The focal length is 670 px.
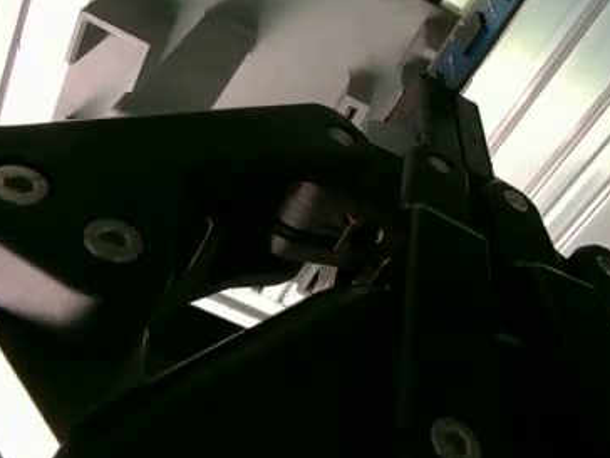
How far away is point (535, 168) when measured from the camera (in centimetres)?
39.8

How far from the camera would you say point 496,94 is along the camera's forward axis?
1.225ft

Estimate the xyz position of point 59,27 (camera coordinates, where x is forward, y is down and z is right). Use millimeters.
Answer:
(391, -116, -140)

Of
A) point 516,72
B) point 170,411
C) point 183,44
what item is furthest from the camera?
point 516,72

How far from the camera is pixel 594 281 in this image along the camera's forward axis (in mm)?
115

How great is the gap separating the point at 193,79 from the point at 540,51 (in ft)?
0.63

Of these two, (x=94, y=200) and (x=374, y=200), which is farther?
(x=374, y=200)

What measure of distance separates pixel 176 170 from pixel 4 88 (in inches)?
14.87

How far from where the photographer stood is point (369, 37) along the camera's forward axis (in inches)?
14.17

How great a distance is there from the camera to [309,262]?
115mm

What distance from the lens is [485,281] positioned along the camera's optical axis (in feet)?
0.30

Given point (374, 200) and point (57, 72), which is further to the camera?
point (57, 72)

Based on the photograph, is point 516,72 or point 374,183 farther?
point 516,72

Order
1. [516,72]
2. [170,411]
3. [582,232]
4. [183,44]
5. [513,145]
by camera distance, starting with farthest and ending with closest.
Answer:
[582,232] > [513,145] > [516,72] > [183,44] > [170,411]

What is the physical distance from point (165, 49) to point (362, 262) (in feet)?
0.98

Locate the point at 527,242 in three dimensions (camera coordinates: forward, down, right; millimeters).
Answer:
(115, 2, 39)

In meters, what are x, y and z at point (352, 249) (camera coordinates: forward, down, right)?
(0.116, 0.003, 0.008)

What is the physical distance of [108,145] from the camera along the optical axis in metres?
0.09

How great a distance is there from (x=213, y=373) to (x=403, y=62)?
314mm

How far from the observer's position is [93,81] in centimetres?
40.2

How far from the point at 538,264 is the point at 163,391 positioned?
62 mm

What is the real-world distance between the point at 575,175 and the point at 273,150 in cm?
34.1

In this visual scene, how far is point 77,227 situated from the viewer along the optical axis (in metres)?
0.08
